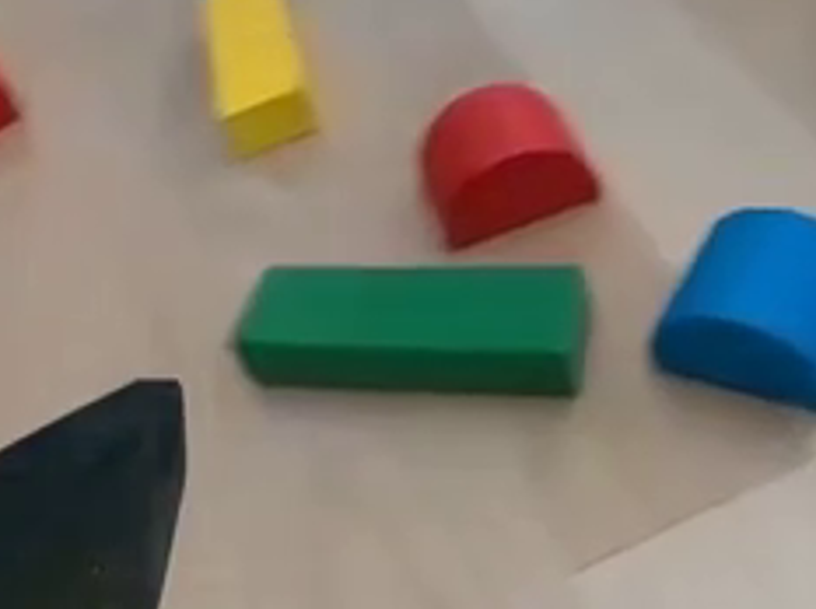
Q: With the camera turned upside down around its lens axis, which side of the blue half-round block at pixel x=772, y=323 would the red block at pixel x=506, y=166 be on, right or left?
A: right
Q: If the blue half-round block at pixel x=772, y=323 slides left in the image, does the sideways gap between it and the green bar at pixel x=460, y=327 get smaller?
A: yes
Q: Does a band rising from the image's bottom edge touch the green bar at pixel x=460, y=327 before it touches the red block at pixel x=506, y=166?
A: yes
